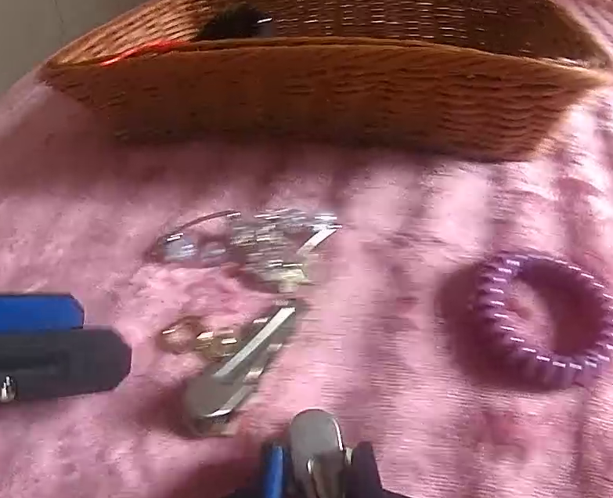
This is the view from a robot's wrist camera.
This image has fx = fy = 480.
In the actual world, the surface at 447,19 is how far from the surface at 17,122 (cm)?
34.6 cm

How much farther away does the surface at 48,23 sit than the surface at 17,122 (cm)?
80.4 cm

Which one's nearer, the surface at 19,441 or the surface at 437,63?
The surface at 19,441

How much distance separates the camera from the surface at 447,19 (cm)?
31.0 cm

What's the camera depth reading for the surface at 414,314 (cm)?
15.4 cm

